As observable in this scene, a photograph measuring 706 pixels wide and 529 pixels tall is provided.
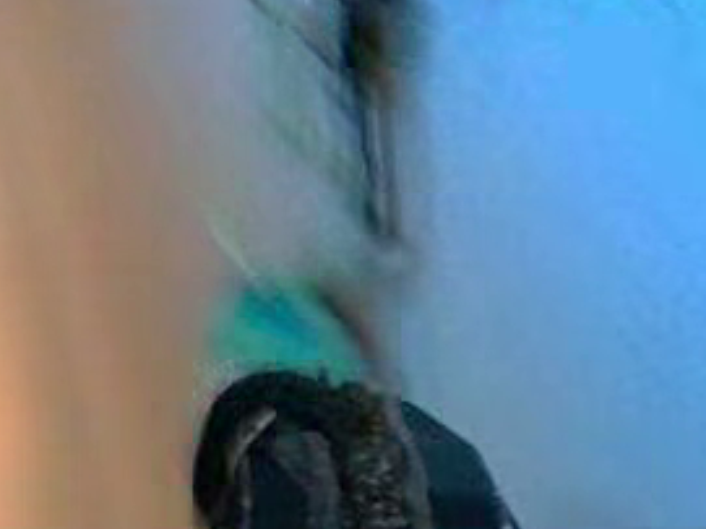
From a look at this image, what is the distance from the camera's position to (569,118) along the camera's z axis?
0.20m

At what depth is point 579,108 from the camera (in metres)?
0.19

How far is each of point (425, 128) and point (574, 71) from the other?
0.141 feet

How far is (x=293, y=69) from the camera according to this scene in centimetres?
26.2

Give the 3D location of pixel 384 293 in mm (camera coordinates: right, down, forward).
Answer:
(7, 7, 251)

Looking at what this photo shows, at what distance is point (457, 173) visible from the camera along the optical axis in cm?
22.3

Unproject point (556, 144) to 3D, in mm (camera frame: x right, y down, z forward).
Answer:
(37, -22, 199)

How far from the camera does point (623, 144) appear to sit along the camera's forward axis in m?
0.19

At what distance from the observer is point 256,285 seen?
0.992 ft

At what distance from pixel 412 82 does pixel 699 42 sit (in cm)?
7.1

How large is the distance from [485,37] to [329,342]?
97 millimetres

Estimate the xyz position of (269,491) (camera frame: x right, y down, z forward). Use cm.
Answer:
(-0.7, 1.8, 8.4)

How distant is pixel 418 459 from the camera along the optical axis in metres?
0.09

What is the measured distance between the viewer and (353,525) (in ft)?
0.26

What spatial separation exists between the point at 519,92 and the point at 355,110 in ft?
0.17

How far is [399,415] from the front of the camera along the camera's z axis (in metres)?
0.10
